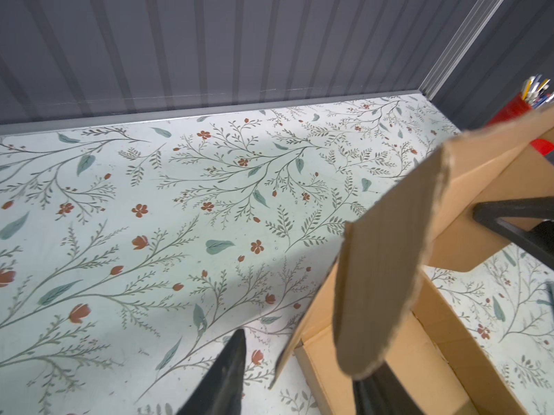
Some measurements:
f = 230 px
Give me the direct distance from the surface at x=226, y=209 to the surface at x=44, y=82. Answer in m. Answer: ~0.278 m
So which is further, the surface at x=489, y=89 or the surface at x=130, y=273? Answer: the surface at x=489, y=89
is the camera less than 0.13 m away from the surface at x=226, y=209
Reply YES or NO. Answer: NO
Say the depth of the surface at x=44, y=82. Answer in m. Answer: ~0.328 m
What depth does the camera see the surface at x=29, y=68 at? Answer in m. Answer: ~0.312 m
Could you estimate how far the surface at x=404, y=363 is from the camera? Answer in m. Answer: ~0.247 m
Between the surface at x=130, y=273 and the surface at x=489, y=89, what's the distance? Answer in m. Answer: ~0.827 m
